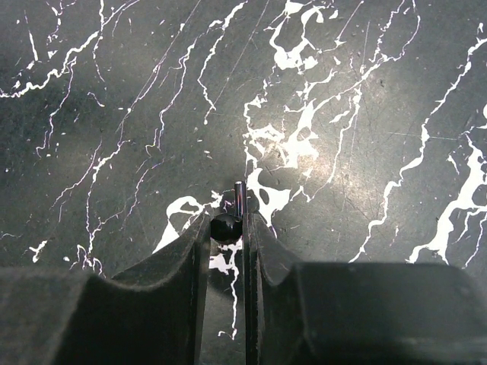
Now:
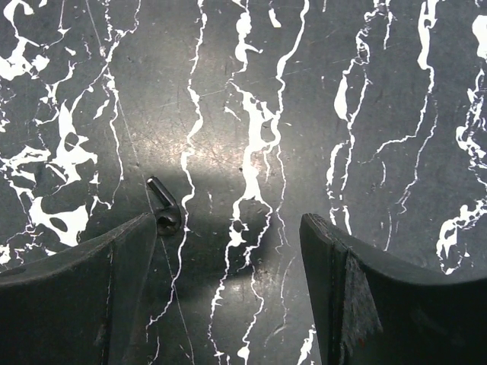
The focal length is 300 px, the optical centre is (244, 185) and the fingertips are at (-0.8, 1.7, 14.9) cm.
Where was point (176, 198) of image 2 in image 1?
[365, 219]
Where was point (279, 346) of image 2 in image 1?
out of view
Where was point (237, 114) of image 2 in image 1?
[458, 166]
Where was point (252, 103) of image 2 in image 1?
[478, 161]
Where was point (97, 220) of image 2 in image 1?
[293, 207]
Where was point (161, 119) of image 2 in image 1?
[385, 144]
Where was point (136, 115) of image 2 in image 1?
[365, 133]
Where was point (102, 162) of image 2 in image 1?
[319, 161]
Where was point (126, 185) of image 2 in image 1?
[329, 189]
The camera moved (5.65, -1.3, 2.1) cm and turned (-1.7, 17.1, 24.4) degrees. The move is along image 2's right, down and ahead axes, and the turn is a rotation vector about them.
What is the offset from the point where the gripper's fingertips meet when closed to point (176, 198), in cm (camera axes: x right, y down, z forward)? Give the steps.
Match in image 1: (365, 219)
Lens distortion: small
Corrected for the turn = (365, 219) rotated by (1.7, -17.1, -24.4) degrees = (273, 177)
Shift in x = 273 - 176 = 97 px
Pixels from centre = 273 - 244 = 29 px
Depth = (focal length * move right - pixels from centre * move ahead) / shift = (300 * 5.65 - 29 * 2.1) / 97 = (1695 - 60.9) / 97 = 1634.1 / 97 = 16.8 cm
Right of the camera = (x - centre x) * depth / focal length = (176 - 244) * 16.8 / 300 = -3.8 cm
Down from the camera = (y - centre y) * depth / focal length = (198 - 185) * 16.8 / 300 = 0.7 cm
Offset = (right, down, depth) - fingertips = (-3.8, 0.7, 16.8) - (-0.8, 1.7, 14.9) = (-3.0, -1.0, 1.9) cm
Between the fingers? no
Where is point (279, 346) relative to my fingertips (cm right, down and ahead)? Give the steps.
Match in image 1: out of view, so can't triangulate
Estimated depth: about 18.3 cm
Right of the camera = (x - centre x) * depth / focal length = (279 - 244) * 18.3 / 300 = 2.1 cm
Down from the camera = (y - centre y) * depth / focal length = (346 - 185) * 18.3 / 300 = 9.8 cm
Offset = (right, down, depth) - fingertips = (2.1, 9.8, 18.3) - (-0.8, 1.7, 14.9) = (2.9, 8.1, 3.4) cm
Between the fingers? no
